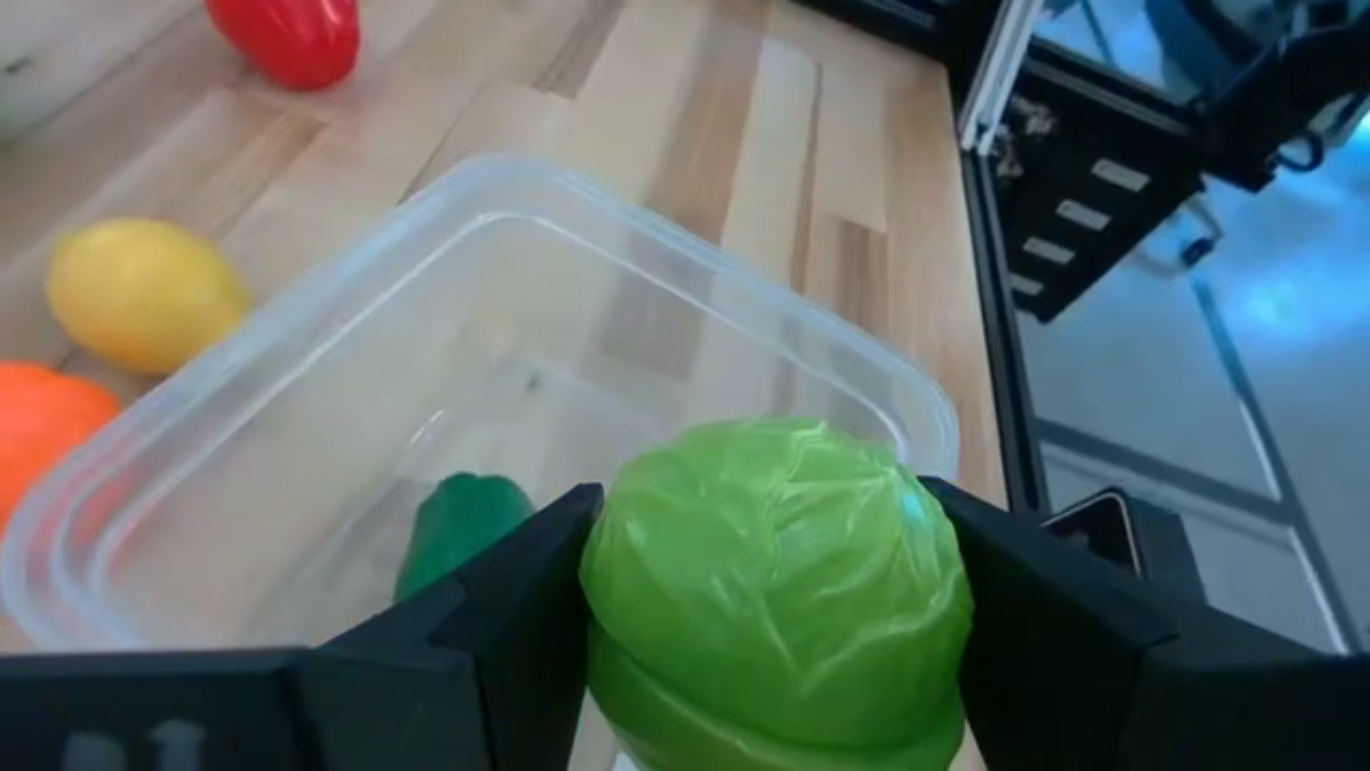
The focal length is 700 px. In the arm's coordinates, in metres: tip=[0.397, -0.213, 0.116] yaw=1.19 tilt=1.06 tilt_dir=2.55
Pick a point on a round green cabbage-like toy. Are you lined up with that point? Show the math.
Round green cabbage-like toy: at (775, 577)
Spot straight below the gripper: (756, 513)
Offset right in the image: about -0.012 m (as if seen from straight overhead; perspective puts the point's pixel right of the landing spot)
Offset up in the image: about -0.024 m
Image right, in the arm's axes = (cos(yaw), sin(yaw)) = (cos(1.19), sin(1.19)) = (0.372, 0.928)
Image up, in the arm's axes = (-sin(yaw), cos(yaw)) = (-0.928, 0.372)
Move = offset right * image right + offset up * image up = -0.012 * (0.372, 0.928) + (-0.024) * (-0.928, 0.372) = (0.018, -0.020) m
New position = tip + move = (0.397, -0.213) + (0.018, -0.020) = (0.415, -0.233) m
Distance to move = sqrt(0.018^2 + (-0.020)^2) = 0.027 m
Lined up (within 0.02 m)? 0.027 >= 0.02, so no
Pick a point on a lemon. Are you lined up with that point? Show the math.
Lemon: at (142, 296)
Spot straight below the gripper: (756, 513)
Offset right in the image: about -0.139 m
Offset up in the image: about 0.082 m
Image right, in the arm's axes = (cos(yaw), sin(yaw)) = (cos(1.19), sin(1.19)) = (0.372, 0.928)
Image up, in the arm's axes = (-sin(yaw), cos(yaw)) = (-0.928, 0.372)
Move = offset right * image right + offset up * image up = -0.139 * (0.372, 0.928) + 0.082 * (-0.928, 0.372) = (-0.128, -0.098) m
New position = tip + move = (0.397, -0.213) + (-0.128, -0.098) = (0.269, -0.311) m
Distance to move = sqrt((-0.128)^2 + (-0.098)^2) = 0.161 m
Lined up (within 0.02 m)? 0.161 >= 0.02, so no
